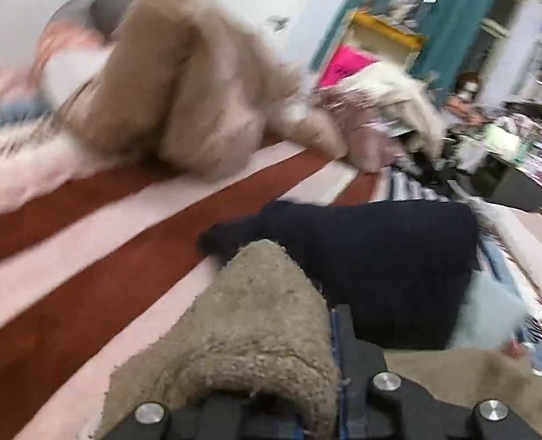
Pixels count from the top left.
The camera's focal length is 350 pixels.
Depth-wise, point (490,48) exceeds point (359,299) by 2083 mm.
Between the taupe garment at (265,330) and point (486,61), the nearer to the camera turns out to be the taupe garment at (265,330).
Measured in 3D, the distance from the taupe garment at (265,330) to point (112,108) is 432 mm.
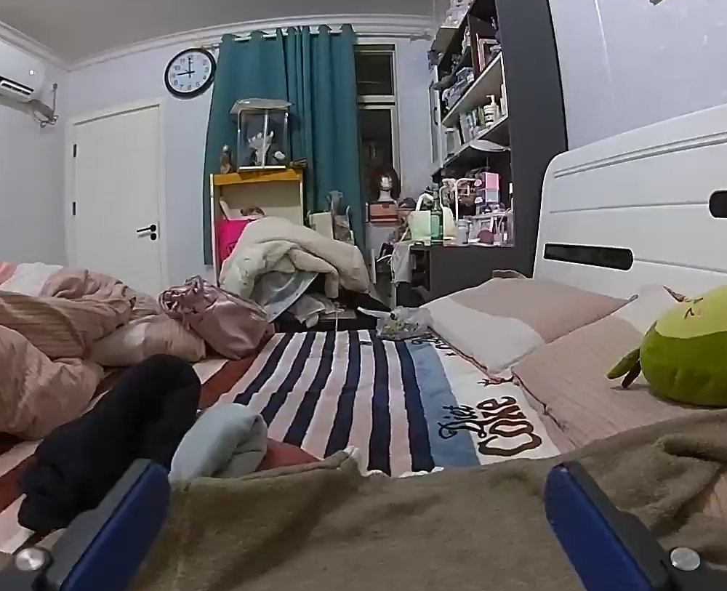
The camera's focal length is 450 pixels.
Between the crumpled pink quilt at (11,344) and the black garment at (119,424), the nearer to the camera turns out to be the black garment.
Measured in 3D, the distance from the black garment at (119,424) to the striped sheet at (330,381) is 609 mm.
